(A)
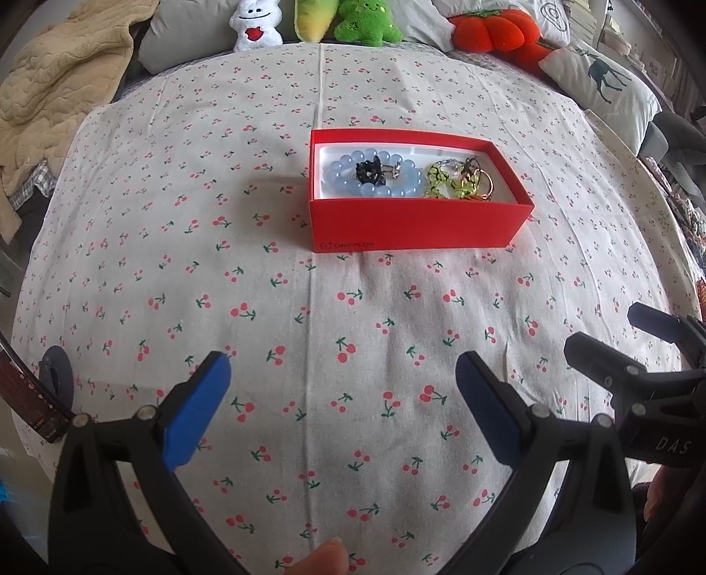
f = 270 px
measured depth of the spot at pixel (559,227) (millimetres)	233
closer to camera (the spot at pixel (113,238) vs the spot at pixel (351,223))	spot at pixel (351,223)
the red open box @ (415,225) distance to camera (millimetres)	191
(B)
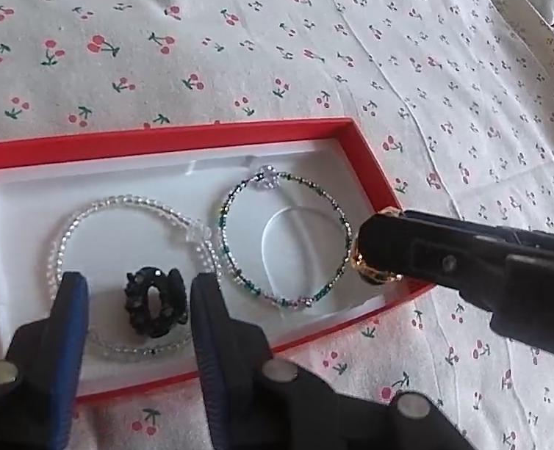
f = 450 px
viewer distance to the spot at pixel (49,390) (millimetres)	68
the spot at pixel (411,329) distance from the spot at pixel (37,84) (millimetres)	244
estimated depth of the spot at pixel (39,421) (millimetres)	64
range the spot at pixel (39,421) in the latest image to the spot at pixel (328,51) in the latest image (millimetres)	328
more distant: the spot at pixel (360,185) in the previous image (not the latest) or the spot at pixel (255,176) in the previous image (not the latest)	spot at pixel (255,176) in the previous image (not the latest)
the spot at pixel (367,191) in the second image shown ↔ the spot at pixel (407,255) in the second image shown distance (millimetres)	76
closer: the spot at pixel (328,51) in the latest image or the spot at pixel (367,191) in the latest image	spot at pixel (367,191) in the latest image
